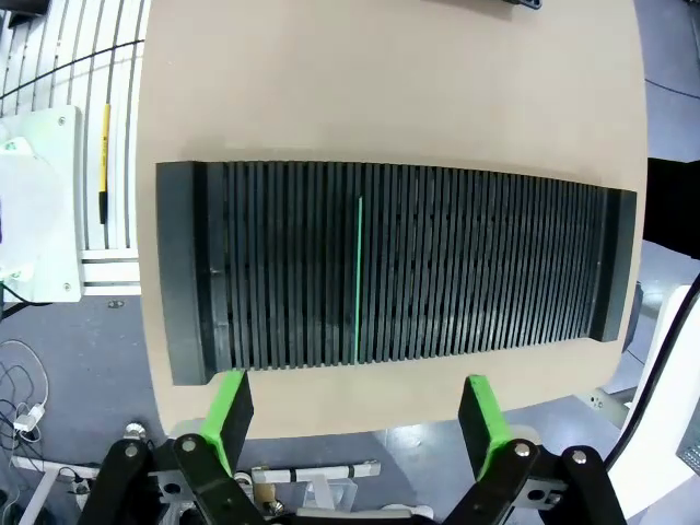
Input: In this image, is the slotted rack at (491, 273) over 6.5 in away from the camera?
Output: yes
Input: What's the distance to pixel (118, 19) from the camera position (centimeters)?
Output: ~35.6 cm
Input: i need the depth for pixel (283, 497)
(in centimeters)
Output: ~145.9 cm
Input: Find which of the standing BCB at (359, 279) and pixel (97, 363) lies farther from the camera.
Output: pixel (97, 363)
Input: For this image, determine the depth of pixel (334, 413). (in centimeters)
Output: ~38.0 cm
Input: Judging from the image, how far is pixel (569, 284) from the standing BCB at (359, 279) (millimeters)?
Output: ~241 mm
